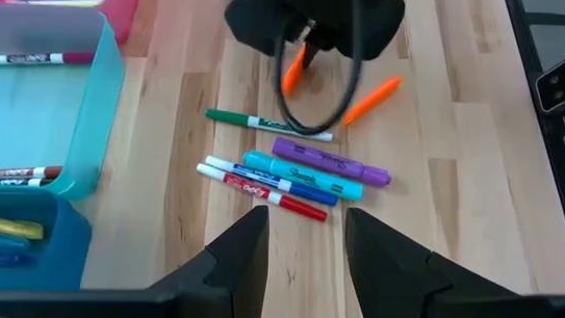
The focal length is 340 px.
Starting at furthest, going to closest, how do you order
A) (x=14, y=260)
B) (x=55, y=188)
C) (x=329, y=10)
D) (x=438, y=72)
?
1. (x=438, y=72)
2. (x=14, y=260)
3. (x=55, y=188)
4. (x=329, y=10)

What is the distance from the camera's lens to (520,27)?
426 millimetres

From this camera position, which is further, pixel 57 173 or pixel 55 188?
pixel 57 173

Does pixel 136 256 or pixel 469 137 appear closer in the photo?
pixel 136 256

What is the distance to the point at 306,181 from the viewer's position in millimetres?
329

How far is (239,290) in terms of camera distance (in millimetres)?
61

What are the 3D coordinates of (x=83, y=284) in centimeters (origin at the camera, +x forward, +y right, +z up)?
(30.2, -18.1, -11.4)

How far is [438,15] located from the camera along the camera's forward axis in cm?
43.0

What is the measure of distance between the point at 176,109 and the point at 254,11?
0.501 ft

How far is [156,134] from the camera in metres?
0.36

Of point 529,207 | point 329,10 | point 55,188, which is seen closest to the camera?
point 329,10

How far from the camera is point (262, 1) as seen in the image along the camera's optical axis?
266 millimetres

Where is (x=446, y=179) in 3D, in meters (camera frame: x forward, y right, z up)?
(0.348, 0.171, -0.021)

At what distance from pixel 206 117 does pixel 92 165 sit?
0.399 feet

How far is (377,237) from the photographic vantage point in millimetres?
82

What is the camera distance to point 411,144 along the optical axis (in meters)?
0.36

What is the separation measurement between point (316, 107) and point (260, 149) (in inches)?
3.13

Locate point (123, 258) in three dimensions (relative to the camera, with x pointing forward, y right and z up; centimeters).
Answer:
(31.1, -14.9, -9.3)

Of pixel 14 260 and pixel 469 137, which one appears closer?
pixel 14 260

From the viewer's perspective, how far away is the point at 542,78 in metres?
0.37

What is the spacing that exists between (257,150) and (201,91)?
9.5cm

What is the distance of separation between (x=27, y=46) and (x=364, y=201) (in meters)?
0.41

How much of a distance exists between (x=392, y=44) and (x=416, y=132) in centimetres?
11.9
